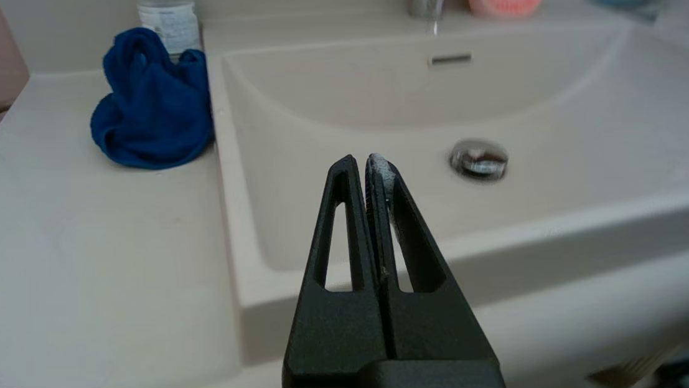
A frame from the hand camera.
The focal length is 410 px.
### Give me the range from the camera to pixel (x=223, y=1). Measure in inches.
20.3 in

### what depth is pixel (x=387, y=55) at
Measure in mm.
501 mm

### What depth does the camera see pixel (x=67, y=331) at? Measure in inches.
9.5 in

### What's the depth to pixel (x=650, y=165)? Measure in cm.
48.4 cm

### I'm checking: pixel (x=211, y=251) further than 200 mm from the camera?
Yes

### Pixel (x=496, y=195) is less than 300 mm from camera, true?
No

